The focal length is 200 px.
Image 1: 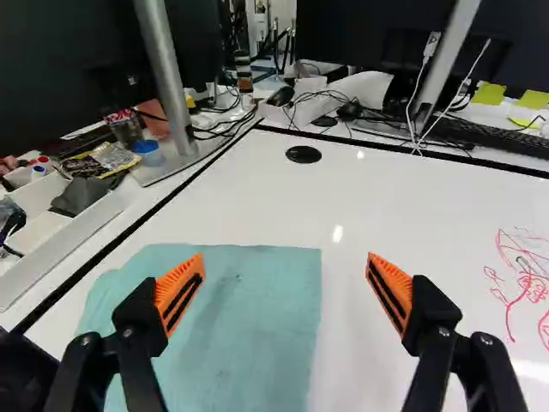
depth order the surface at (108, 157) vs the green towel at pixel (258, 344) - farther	The surface at (108, 157)
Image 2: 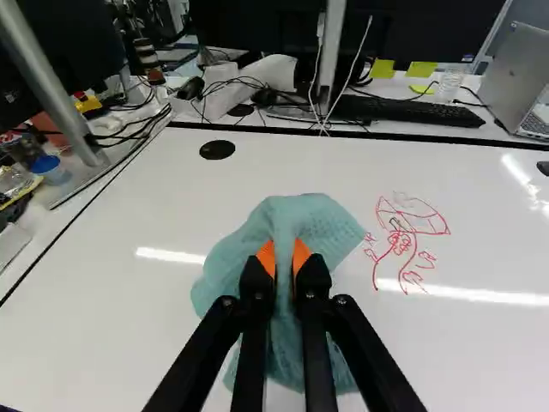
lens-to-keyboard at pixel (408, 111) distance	0.579 m
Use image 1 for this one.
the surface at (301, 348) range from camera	0.195 m
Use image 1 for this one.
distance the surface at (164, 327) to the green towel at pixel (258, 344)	0.103 m
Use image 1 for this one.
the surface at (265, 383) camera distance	0.174 m
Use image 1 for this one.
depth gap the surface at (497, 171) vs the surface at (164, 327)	0.336 m
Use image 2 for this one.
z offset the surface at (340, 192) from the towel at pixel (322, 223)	0.211 m
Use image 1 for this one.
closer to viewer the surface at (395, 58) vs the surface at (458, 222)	The surface at (458, 222)
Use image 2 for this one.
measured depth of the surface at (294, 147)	0.517 m
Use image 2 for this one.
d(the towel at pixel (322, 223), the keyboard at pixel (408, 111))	0.581 m
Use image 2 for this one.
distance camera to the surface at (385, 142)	0.537 m
